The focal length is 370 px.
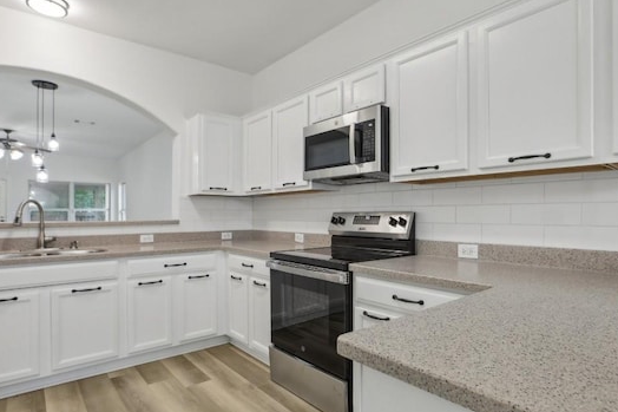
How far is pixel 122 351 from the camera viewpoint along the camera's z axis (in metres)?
2.78

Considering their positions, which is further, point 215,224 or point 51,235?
point 215,224

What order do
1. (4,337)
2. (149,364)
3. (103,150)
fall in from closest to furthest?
1. (4,337)
2. (149,364)
3. (103,150)

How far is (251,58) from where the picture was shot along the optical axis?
12.4 ft

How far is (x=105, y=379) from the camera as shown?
265 cm

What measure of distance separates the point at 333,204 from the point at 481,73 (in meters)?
1.59

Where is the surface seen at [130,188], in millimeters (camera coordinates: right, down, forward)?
(-3820, -368, 8303)

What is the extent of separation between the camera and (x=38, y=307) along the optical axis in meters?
2.50

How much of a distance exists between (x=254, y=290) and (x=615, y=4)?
257 centimetres

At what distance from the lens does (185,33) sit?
331 cm

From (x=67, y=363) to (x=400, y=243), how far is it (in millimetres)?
2363

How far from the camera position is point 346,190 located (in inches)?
116

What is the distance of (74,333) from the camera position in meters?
2.61

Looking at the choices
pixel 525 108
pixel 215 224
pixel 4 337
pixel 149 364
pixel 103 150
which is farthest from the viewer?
pixel 103 150

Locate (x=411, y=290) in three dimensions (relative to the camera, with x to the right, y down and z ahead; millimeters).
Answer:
(478, 396, 1693)

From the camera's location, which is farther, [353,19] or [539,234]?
[353,19]

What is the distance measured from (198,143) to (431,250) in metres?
2.32

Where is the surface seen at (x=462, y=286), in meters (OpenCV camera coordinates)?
(0.63, 0.33, 1.46)

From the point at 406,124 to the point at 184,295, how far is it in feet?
7.09

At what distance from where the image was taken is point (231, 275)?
3.15 metres

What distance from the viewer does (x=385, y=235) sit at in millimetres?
2466

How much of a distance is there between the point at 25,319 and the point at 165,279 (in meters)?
0.86

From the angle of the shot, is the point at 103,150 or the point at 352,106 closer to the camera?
the point at 352,106
